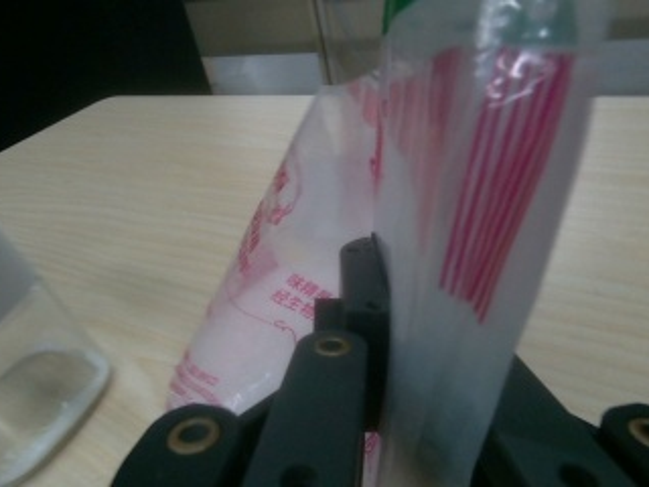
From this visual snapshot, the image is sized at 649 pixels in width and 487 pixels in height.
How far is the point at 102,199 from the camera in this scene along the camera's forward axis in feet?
1.290

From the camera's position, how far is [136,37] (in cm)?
117.7

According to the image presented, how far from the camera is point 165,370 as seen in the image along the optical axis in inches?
8.86

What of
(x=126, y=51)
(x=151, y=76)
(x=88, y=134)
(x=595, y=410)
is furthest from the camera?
(x=151, y=76)

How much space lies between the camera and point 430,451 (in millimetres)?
67

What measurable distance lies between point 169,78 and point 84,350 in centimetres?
126.8

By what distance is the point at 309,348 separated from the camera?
0.234ft

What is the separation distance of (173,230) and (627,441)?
0.315 metres

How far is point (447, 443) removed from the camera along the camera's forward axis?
6.5cm

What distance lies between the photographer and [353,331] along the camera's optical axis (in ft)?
0.259

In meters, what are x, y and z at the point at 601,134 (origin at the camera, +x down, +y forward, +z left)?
(-0.079, 0.315, -0.202)

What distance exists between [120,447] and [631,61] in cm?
224.3

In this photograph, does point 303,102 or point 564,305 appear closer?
point 564,305

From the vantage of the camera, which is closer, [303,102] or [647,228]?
[647,228]

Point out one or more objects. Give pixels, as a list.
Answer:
- pink-and-white bag (331, 252)

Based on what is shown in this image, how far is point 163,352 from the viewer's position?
9.26 inches

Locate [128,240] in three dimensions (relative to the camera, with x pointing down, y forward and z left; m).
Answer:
(-0.002, 0.331, 0.145)

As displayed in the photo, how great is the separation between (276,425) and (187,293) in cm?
22.7
